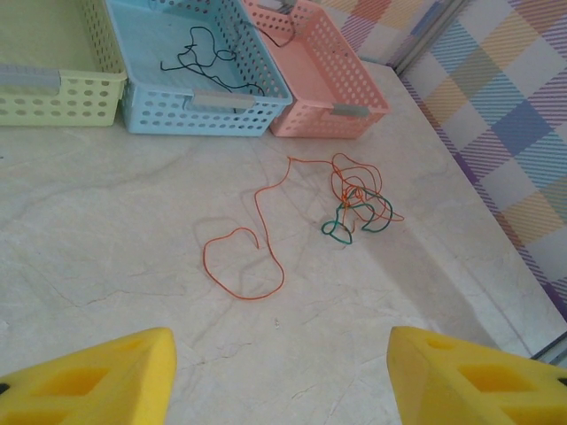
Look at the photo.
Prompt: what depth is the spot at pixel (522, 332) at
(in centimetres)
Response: 56.5 cm

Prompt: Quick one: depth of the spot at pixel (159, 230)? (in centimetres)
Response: 37.0 cm

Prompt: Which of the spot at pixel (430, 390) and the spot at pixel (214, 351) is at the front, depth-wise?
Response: the spot at pixel (430, 390)

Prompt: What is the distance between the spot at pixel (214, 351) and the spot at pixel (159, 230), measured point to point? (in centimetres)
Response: 13.6 cm

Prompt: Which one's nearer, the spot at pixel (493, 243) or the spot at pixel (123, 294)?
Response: the spot at pixel (123, 294)

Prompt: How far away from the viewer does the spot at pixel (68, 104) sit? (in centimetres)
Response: 35.3 cm

